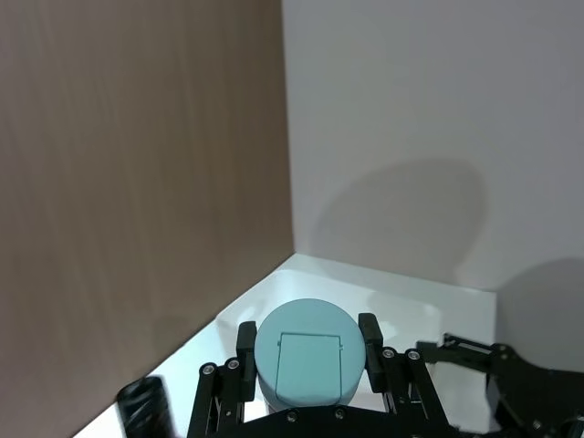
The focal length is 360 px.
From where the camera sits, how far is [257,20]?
0.715 meters

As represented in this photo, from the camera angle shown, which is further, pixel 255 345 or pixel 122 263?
pixel 122 263

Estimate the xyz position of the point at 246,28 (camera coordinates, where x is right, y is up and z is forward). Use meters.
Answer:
(-0.090, 0.356, 0.689)

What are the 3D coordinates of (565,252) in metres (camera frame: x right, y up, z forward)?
(0.521, -0.074, 0.682)

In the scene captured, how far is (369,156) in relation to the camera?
79.9cm

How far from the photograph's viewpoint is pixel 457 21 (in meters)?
0.640

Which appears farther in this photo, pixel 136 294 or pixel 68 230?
pixel 136 294

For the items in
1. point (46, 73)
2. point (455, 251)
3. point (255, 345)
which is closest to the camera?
point (255, 345)

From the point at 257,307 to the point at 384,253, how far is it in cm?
37.2

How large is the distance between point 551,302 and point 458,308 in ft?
0.624

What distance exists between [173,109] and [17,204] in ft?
0.851

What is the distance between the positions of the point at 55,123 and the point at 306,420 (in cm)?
44.4

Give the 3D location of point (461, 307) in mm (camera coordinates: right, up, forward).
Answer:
(341, -191, 727)

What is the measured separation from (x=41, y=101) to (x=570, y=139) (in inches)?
31.51

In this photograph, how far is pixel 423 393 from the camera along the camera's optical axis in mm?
143

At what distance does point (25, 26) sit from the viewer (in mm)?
382

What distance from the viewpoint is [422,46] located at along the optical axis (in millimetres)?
679

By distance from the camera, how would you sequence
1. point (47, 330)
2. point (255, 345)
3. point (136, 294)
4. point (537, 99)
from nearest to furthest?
point (255, 345)
point (47, 330)
point (136, 294)
point (537, 99)

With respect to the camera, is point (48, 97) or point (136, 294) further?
point (136, 294)

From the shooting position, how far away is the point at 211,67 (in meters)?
0.623

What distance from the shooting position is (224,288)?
2.439ft

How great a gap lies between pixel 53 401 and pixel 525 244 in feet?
2.730

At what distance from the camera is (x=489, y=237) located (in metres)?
0.737
